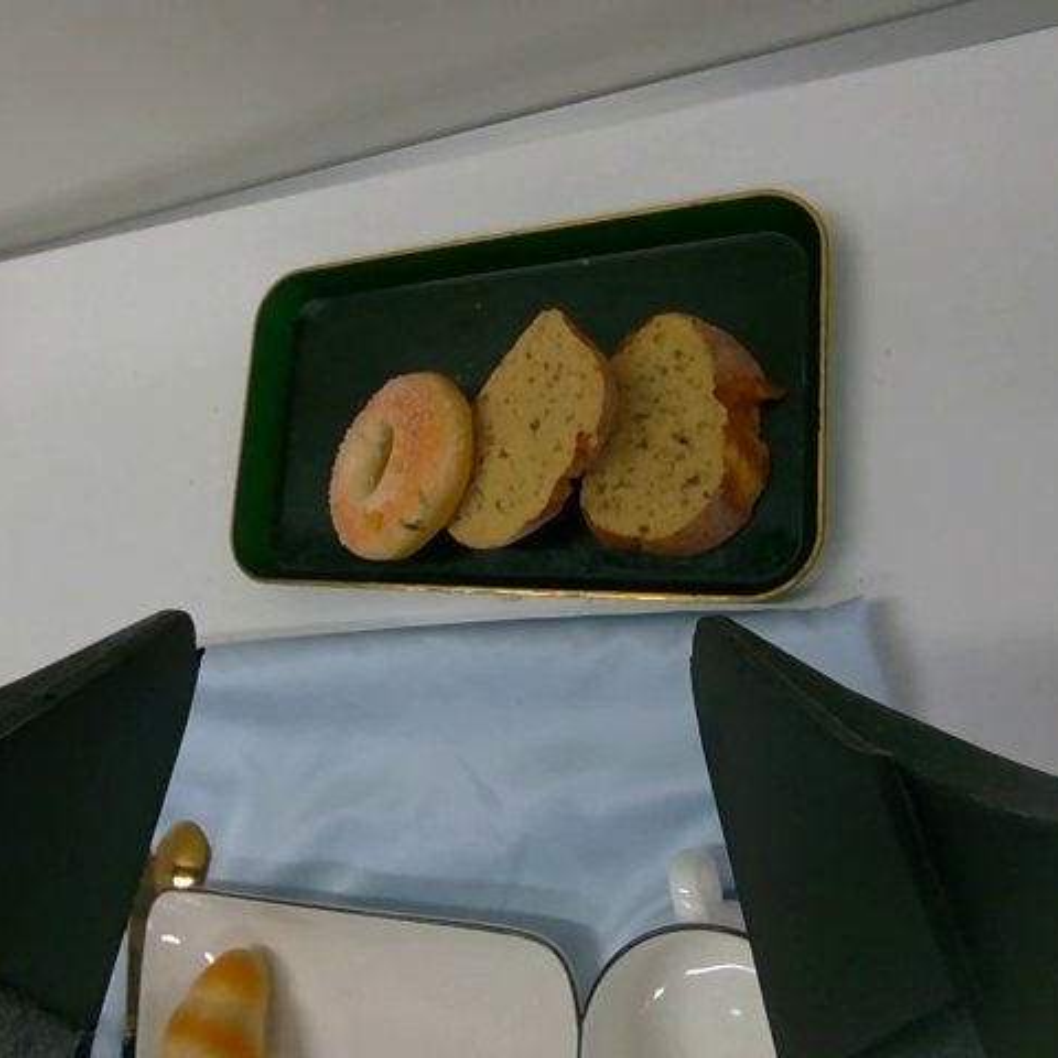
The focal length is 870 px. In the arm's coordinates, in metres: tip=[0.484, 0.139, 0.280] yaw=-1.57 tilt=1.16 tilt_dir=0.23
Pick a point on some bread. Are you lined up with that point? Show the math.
Bread: at (219, 1003)
Going straight down, the gripper lands at: (747, 687)
Offset right in the image ~ -0.255 m
Offset up in the image ~ -0.149 m
Image right, in the arm's axes = (cos(yaw), sin(yaw)) = (cos(-1.57), sin(-1.57)) = (0.001, -1.000)
Image up, in the arm's axes = (-sin(yaw), cos(yaw)) = (1.000, 0.001)
Move = offset right * image right + offset up * image up = -0.255 * (0.001, -1.000) + (-0.149) * (1.000, 0.001) = (-0.149, 0.255) m
Target = tip + move = (0.484, 0.139) + (-0.149, 0.255) = (0.335, 0.394) m
Length of the move = sqrt((-0.149)**2 + 0.255**2) = 0.295 m
Lined up (within 0.02 m)? 0.295 >= 0.02, so no
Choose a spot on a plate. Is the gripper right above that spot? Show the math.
Plate: at (389, 981)
Going straight down, the gripper lands at: (747, 687)
Offset right in the image ~ -0.171 m
Offset up in the image ~ -0.133 m
Image right, in the arm's axes = (cos(yaw), sin(yaw)) = (cos(-1.57), sin(-1.57)) = (0.001, -1.000)
Image up, in the arm's axes = (-sin(yaw), cos(yaw)) = (1.000, 0.001)
Move = offset right * image right + offset up * image up = -0.171 * (0.001, -1.000) + (-0.133) * (1.000, 0.001) = (-0.133, 0.171) m
Target = tip + move = (0.484, 0.139) + (-0.133, 0.171) = (0.351, 0.310) m
Length of the move = sqrt((-0.133)**2 + 0.171**2) = 0.217 m
Lined up (within 0.02 m)? 0.217 >= 0.02, so no
